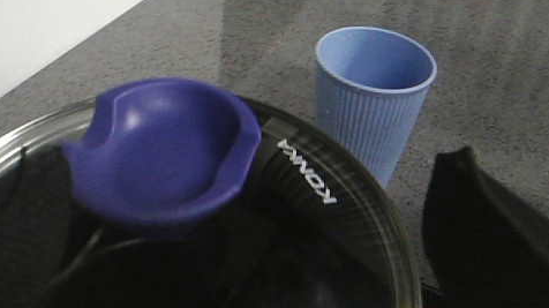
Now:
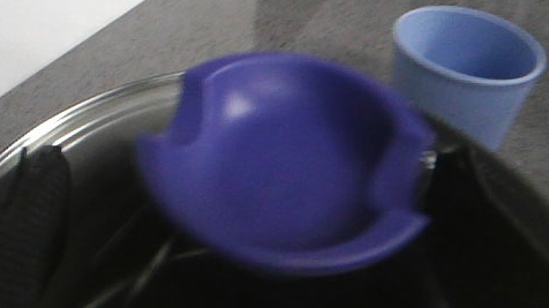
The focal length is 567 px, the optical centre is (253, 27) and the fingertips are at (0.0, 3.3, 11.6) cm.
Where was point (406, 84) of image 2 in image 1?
[325, 95]
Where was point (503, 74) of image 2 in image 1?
[402, 84]
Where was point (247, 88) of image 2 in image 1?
[143, 106]
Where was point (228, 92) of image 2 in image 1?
[128, 110]
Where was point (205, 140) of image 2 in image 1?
[109, 145]
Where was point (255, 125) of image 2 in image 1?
[146, 133]
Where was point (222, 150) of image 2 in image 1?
[120, 151]
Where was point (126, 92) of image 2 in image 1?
[69, 111]
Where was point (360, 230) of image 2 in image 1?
[199, 195]
